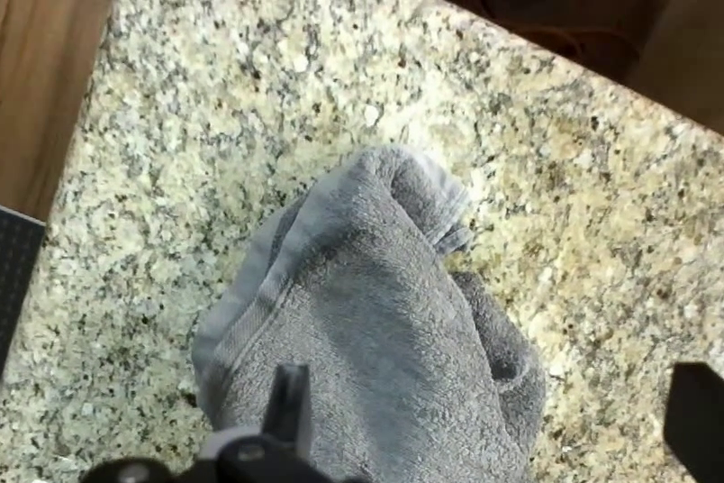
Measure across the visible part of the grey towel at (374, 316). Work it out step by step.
True size ≈ 22.2 cm
Opposite edges: (245, 258), (543, 393)
Size in pixels = √((543 - 245)² + (393 - 258)²) = 327 px
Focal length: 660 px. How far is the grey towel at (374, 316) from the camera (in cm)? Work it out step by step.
Distance = focal length · true size / size in pixels = 660 · 22.2 / 327 = 44.8 cm
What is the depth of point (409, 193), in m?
0.42
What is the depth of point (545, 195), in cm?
45.8
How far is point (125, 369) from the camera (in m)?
0.48
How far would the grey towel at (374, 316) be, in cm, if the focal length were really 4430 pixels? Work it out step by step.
Distance = focal length · true size / size in pixels = 4430 · 22.2 / 327 = 300.8 cm
